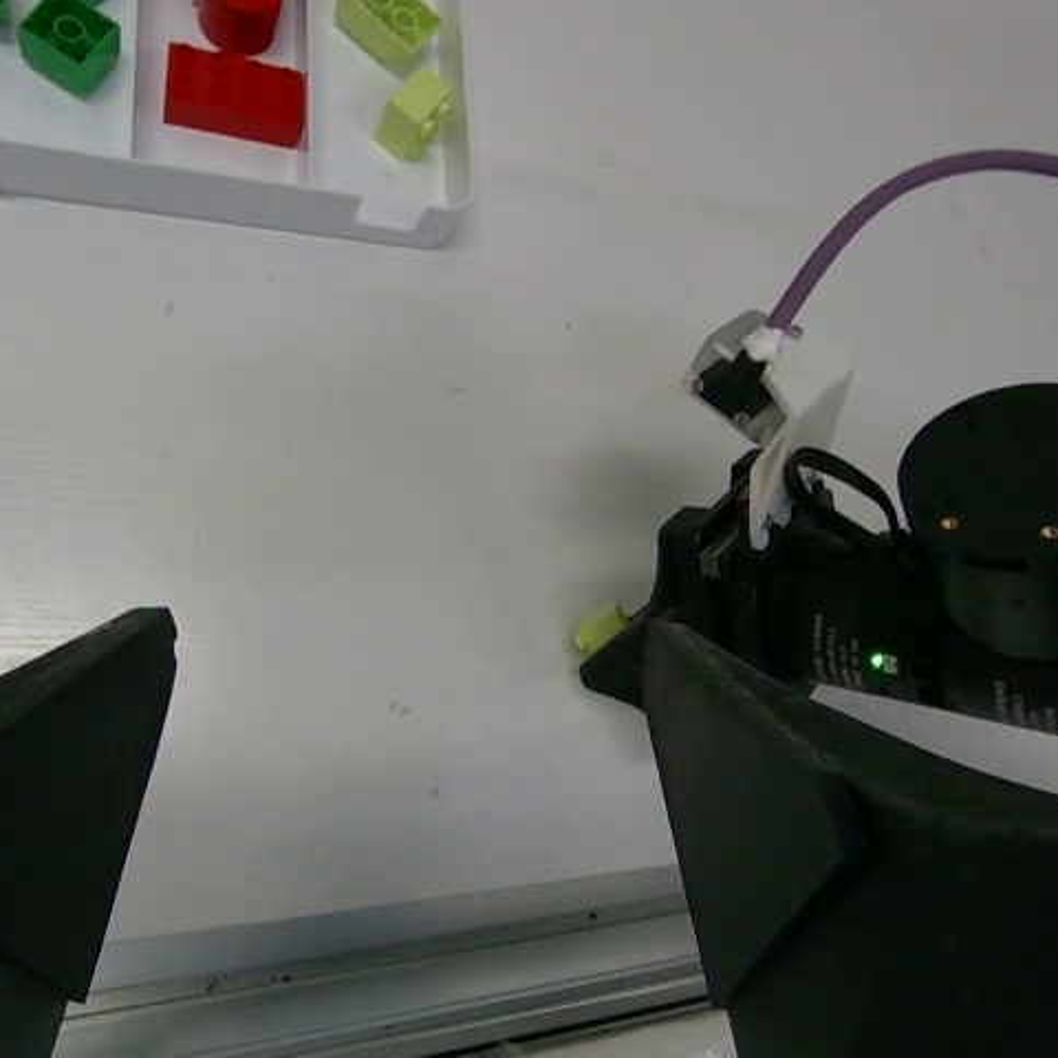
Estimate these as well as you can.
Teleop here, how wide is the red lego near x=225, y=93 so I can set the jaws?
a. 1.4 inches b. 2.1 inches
a
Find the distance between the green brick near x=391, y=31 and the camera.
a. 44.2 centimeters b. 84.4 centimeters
a
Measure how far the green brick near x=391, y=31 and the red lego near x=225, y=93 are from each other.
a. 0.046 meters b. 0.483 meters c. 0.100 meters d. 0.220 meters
c
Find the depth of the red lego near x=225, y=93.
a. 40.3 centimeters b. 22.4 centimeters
a
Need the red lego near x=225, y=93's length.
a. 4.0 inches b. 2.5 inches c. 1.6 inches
b
